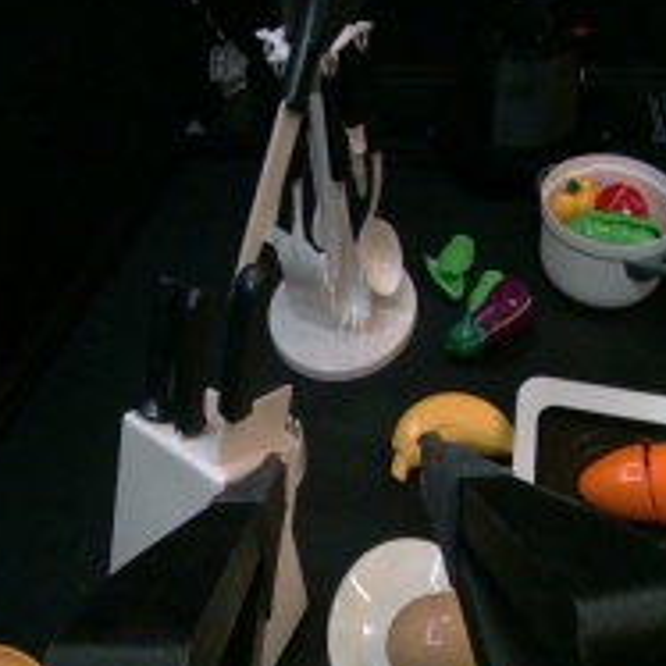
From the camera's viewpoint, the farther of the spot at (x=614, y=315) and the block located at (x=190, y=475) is the spot at (x=614, y=315).
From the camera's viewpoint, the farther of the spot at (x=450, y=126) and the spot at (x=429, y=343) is the spot at (x=450, y=126).
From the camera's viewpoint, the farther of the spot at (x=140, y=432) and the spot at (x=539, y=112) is the spot at (x=539, y=112).
